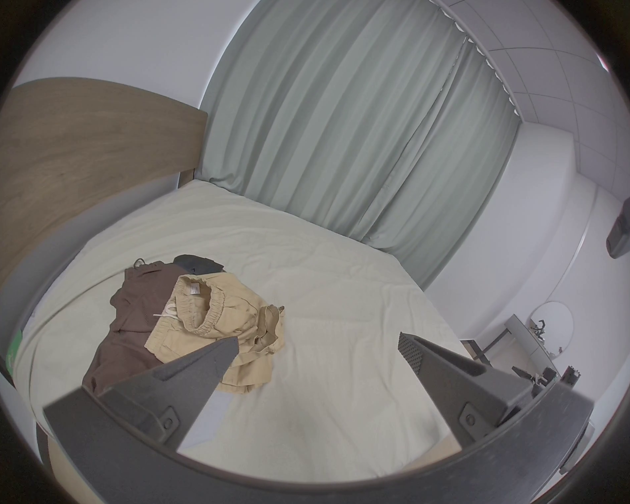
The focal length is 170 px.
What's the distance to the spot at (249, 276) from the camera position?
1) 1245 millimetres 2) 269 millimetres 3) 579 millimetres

3)

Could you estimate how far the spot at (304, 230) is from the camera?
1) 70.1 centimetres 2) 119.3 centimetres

2)

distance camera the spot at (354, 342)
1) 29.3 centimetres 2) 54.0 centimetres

2)

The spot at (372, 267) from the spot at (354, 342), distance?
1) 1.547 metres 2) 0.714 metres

2)

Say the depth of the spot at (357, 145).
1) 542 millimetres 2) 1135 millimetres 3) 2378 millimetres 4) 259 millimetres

2)

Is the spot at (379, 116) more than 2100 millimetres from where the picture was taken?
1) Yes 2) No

2)

